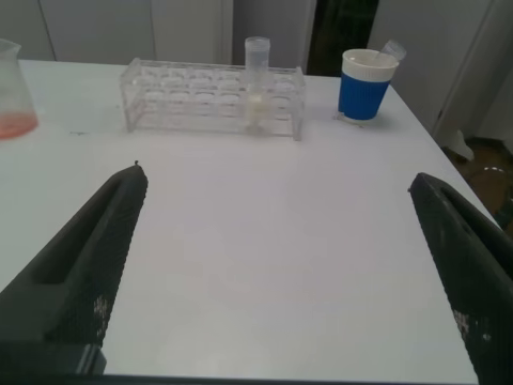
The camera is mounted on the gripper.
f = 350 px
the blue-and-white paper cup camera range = 46.3 cm
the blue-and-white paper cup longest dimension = 10.0 cm
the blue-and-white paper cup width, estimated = 6.4 cm
